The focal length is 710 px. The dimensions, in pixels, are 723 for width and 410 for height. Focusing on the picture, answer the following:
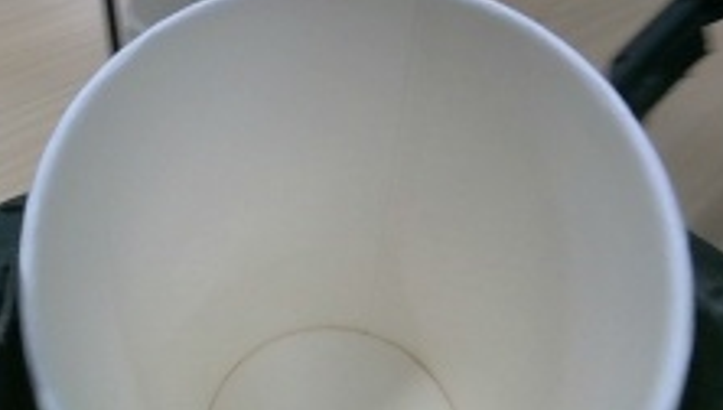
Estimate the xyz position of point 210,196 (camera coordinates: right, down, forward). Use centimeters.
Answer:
(-2.3, -0.1, 10.4)

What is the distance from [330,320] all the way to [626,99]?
0.441 feet

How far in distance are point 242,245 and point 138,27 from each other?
21.9cm

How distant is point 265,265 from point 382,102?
0.044 meters

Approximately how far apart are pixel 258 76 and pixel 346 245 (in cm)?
4.7

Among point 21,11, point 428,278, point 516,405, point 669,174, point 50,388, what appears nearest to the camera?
point 50,388

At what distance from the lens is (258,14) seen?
3.50 inches

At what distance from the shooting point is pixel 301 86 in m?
0.098

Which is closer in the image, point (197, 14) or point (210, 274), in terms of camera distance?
point (197, 14)

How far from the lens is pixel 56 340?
0.071m

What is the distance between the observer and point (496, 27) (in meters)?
0.088

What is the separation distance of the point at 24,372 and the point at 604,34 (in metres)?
0.435

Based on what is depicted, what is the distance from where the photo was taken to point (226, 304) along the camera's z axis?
0.129m

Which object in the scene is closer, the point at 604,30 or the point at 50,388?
the point at 50,388

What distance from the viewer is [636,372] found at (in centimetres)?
7.7

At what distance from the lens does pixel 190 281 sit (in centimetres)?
11.2

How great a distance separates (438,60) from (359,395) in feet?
0.248

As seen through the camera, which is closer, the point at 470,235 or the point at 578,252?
the point at 578,252

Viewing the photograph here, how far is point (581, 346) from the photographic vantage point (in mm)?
90

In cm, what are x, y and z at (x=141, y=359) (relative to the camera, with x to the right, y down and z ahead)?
(-3.1, 2.2, 9.8)

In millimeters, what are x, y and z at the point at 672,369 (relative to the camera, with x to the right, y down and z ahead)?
(28, 15, 70)

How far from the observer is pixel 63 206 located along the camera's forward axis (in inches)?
2.97

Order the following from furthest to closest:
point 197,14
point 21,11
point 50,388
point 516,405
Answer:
point 21,11 → point 516,405 → point 197,14 → point 50,388
